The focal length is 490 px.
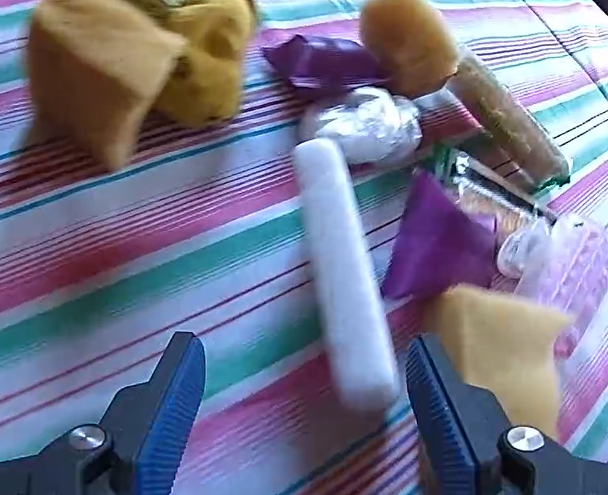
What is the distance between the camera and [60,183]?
19.6 centimetres

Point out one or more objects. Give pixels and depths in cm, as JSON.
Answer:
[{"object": "white foam block", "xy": [343, 269], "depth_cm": 16.3}, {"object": "long snack pack", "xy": [507, 117], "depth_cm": 26.2}]

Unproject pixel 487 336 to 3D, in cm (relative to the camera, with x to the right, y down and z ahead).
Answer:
(7.0, 3.5, 17.8)

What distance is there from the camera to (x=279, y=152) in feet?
0.800

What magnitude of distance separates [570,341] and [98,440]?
0.204 metres

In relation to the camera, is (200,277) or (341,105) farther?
(341,105)

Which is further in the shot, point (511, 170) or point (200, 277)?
point (511, 170)

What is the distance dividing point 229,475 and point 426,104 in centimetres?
24.7

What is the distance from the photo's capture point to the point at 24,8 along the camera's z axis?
229 mm

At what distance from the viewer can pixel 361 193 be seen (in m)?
0.251

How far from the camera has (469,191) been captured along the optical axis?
0.247 metres

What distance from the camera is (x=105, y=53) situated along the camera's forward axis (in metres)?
0.157

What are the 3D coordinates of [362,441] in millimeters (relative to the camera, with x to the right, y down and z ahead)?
(23, 79, 189)

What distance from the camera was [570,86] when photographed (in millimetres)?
391

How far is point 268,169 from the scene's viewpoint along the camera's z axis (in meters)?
0.237

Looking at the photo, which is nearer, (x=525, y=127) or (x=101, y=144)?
(x=101, y=144)

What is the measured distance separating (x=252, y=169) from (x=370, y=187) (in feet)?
0.208

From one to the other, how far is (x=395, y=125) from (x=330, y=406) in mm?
137
